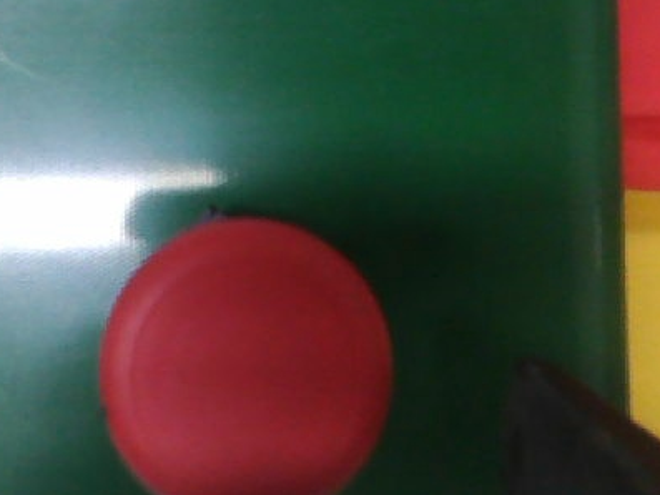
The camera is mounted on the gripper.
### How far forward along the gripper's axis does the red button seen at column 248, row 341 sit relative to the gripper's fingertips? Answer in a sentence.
Counting only the direction the gripper points, the red button seen at column 248, row 341 is ahead of the jaw tips by 0.8 cm.

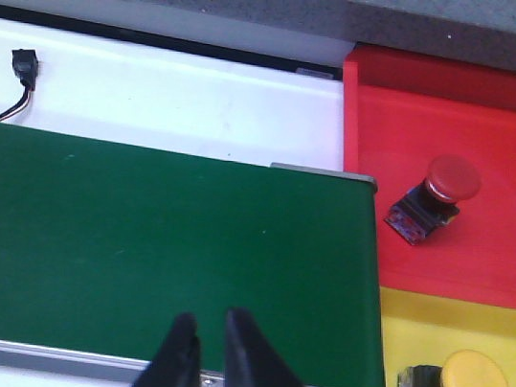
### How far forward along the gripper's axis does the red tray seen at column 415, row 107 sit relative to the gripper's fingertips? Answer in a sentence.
Counting only the direction the gripper points, the red tray seen at column 415, row 107 is ahead of the jaw tips by 38.9 cm.

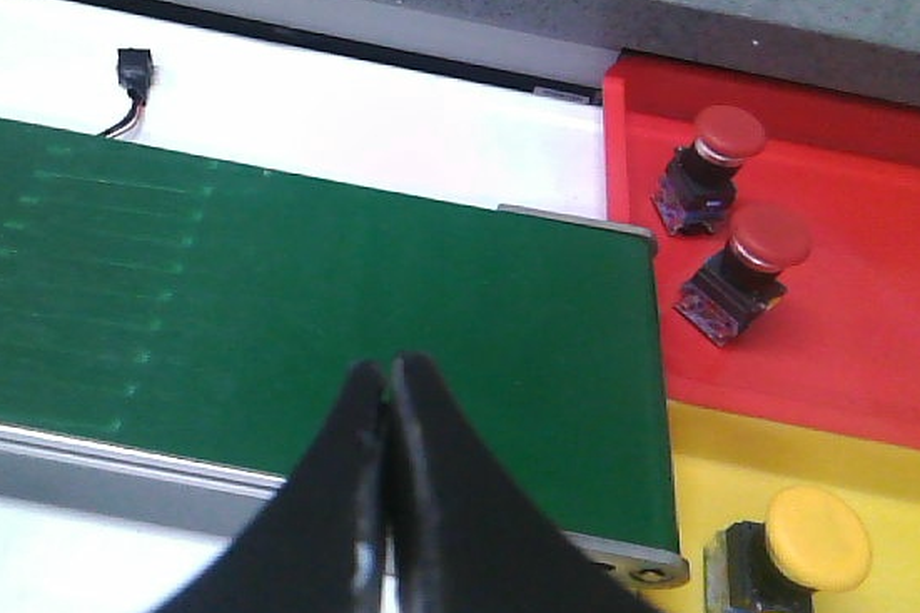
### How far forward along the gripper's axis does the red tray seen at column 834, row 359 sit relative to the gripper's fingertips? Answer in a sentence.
Counting only the direction the gripper points, the red tray seen at column 834, row 359 is ahead of the jaw tips by 28.4 cm.

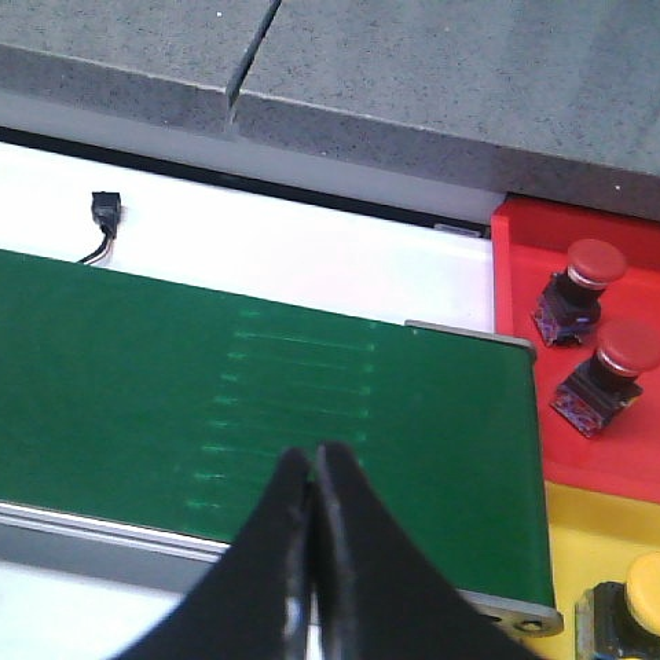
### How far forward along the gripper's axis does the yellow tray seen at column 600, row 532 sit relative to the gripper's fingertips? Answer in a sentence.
Counting only the direction the gripper points, the yellow tray seen at column 600, row 532 is ahead of the jaw tips by 22.6 cm.

